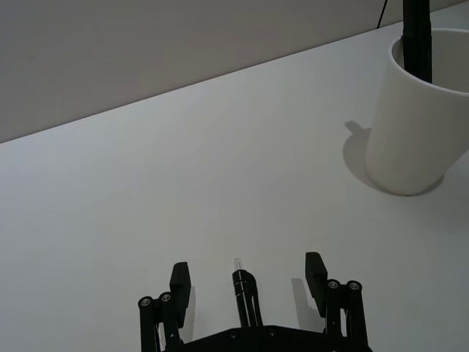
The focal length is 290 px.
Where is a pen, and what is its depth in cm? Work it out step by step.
Pixel: (245, 285)
Endpoints: (235, 294), (256, 290)
Apparent span = sqrt((256 - 235)^2 + (294 - 290)^2) = 21 px
Actual span: about 1.5 cm
Distance = focal length * actual span / apparent span = 290 * 1.5 / 21 = 20.7 cm
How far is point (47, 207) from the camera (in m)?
0.25
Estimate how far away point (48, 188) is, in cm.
25.9
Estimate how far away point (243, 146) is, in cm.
29.5
